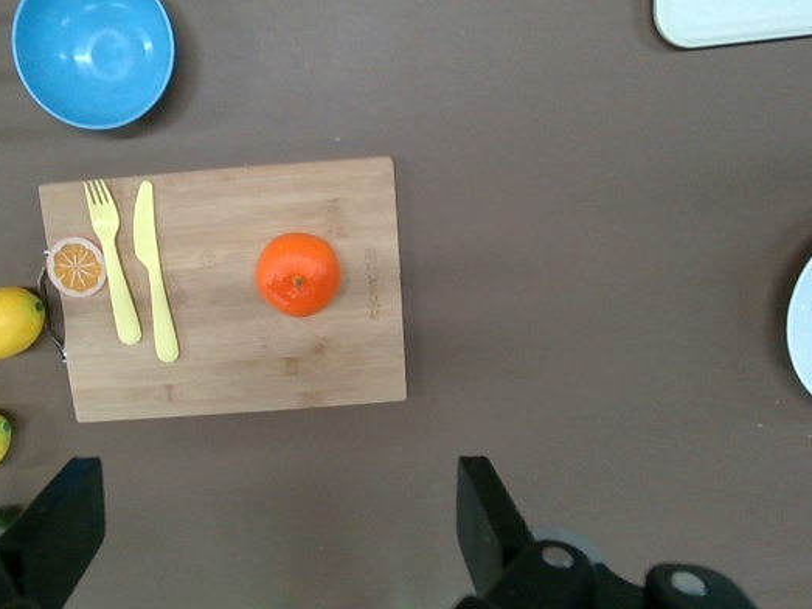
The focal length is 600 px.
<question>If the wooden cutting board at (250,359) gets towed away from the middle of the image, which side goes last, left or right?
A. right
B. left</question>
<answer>A</answer>
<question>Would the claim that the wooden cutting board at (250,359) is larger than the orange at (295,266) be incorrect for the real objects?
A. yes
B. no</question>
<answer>B</answer>
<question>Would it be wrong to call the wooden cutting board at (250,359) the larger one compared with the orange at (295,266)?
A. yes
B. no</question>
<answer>B</answer>
